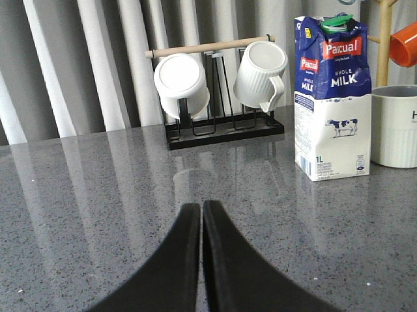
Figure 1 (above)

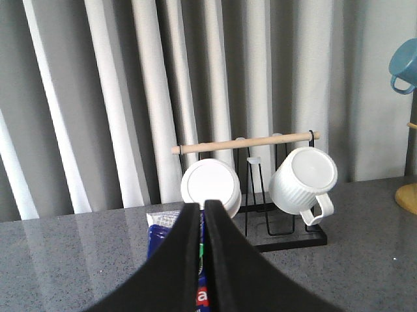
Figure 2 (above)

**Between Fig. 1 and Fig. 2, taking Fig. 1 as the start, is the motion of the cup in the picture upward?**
No

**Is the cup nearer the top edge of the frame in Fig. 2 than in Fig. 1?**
No

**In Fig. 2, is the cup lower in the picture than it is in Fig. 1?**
Yes

